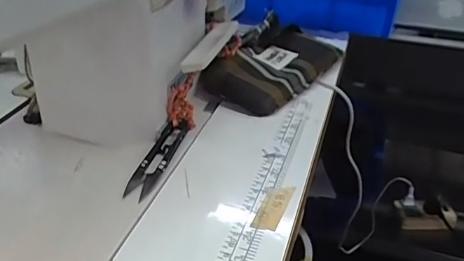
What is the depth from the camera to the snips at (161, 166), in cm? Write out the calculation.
Edge pixels: (188, 126), (138, 200)
Physical size across the view ≈ 7.4 cm
Size in pixels = √((188 - 138)² + (200 - 126)²) = 89 px
Focal length ≈ 470 px
Distance from the camera = focal length · physical size / size in pixels = 470 · 7.4 / 89 = 39.1 cm
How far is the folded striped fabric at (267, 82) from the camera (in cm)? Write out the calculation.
Edge pixels: (216, 97), (334, 47)
Physical size across the view ≈ 14.4 cm
Size in pixels = √((334 - 216)² + (97 - 47)²) = 128 px
Distance from the camera = focal length · physical size / size in pixels = 470 · 14.4 / 128 = 52.9 cm
